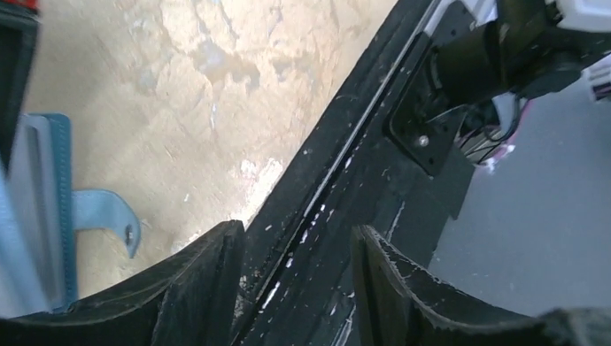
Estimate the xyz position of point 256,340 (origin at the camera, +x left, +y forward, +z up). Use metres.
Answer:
(0.030, 0.238, -0.104)

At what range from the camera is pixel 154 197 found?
22.3 cm

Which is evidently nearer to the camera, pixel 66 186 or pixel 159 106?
pixel 66 186

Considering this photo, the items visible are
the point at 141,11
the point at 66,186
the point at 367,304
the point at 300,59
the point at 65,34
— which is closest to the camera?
the point at 367,304

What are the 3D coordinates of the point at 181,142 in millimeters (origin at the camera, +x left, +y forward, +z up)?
(76, 235, 19)

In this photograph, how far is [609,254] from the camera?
506 millimetres

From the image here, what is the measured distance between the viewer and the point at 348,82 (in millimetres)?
315

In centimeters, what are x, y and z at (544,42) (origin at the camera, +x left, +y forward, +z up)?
(-15.8, 24.5, 8.7)

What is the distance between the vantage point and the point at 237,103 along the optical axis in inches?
10.22

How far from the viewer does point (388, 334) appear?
0.258ft

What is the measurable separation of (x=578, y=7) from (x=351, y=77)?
16.0 cm

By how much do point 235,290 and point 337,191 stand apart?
0.16 meters

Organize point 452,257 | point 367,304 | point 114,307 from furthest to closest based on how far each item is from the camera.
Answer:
1. point 452,257
2. point 367,304
3. point 114,307

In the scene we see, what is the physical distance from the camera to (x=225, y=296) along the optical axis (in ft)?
0.39

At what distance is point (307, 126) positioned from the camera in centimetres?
28.7

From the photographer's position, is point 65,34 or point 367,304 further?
point 65,34

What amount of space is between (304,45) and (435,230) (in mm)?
191

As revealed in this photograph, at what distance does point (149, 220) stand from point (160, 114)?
6.3 cm

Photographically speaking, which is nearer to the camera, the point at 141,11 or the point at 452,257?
the point at 141,11

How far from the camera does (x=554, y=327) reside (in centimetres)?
3.1

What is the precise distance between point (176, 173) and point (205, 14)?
4.33 inches

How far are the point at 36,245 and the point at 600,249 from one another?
1.993 ft

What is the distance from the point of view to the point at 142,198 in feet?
0.72
